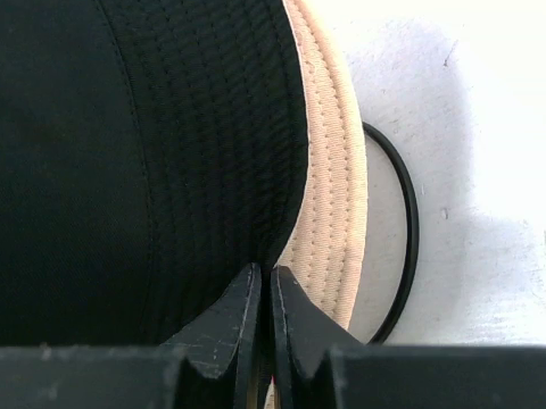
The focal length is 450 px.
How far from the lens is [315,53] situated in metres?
0.15

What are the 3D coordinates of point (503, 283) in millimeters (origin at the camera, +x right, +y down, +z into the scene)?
(85, 29, 165)

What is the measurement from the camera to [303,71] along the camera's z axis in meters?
0.15

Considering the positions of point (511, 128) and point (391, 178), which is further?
point (391, 178)

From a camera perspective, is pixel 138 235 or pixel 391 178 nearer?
pixel 138 235

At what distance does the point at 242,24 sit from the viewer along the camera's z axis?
14.4cm

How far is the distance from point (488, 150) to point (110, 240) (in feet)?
0.48

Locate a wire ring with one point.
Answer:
[413, 223]

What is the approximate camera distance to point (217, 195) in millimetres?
140

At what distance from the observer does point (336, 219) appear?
0.15 m

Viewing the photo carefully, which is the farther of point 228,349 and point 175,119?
point 175,119

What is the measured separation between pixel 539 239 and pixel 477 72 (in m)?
0.08

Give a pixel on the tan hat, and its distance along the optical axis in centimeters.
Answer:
(329, 186), 14.8 centimeters

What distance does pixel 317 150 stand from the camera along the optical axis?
14.8 cm

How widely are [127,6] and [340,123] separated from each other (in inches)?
3.10

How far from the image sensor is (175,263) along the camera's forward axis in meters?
0.14

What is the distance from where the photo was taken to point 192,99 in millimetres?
140

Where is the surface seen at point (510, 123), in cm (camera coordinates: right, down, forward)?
(9.2, -3.2, 17.4)

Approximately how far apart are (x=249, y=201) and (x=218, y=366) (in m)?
0.08
